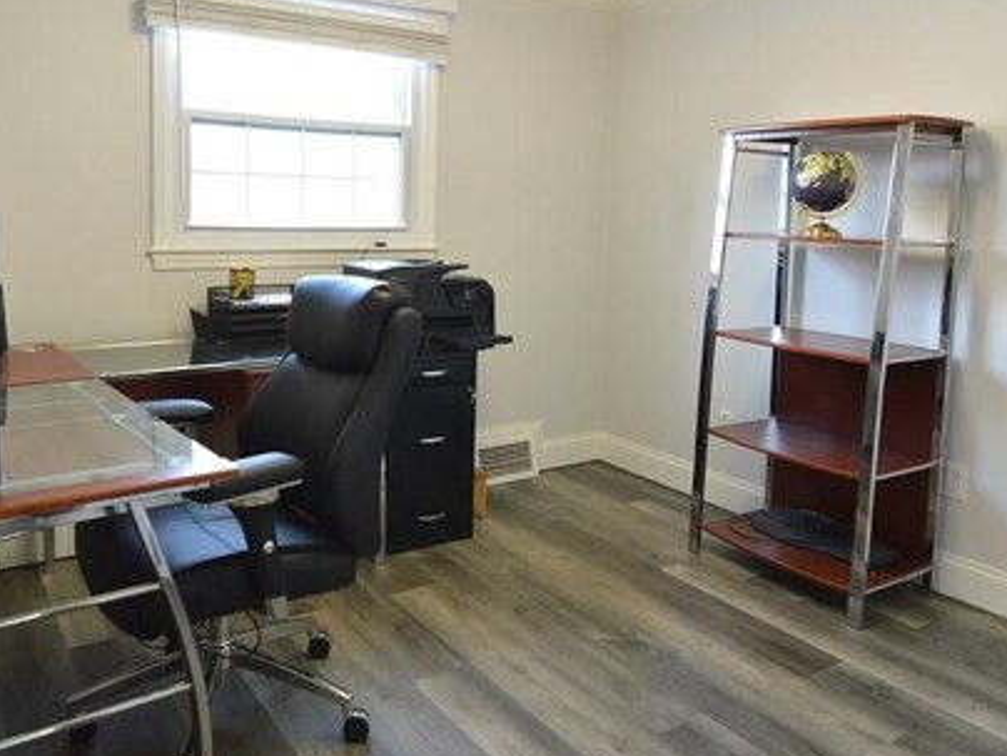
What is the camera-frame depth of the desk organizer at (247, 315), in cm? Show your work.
Edges: (189, 312), (288, 312)
True span across the line of sight ≈ 35.9 cm
Apparent span = 288 − 189 = 99 px
Focal length ≈ 900 px
Distance = focal length × true span / apparent span = 900 × 35.9 / 99 = 326.4 cm
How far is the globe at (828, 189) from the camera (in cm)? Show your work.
Edges: (824, 150), (824, 240)
True span across the line of sight ≈ 31.7 cm
Apparent span = 240 − 150 = 90 px
Distance = focal length × true span / apparent span = 900 × 31.7 / 90 = 317.0 cm
